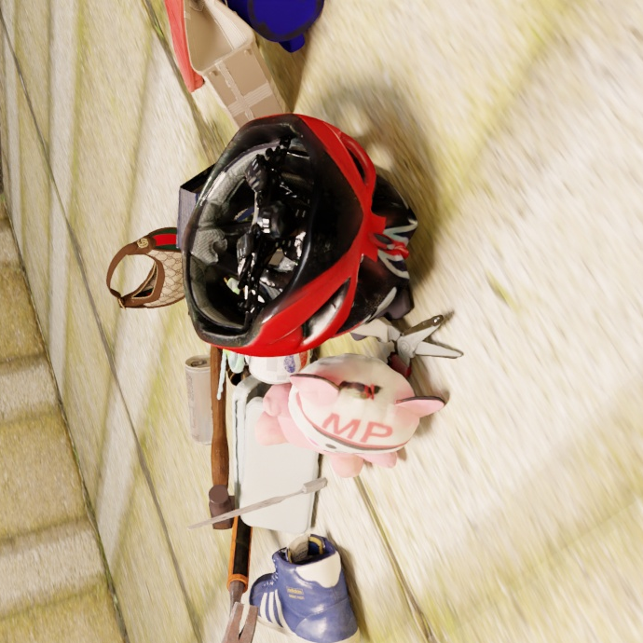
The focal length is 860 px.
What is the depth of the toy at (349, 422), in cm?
82.3
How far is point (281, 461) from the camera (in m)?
1.00
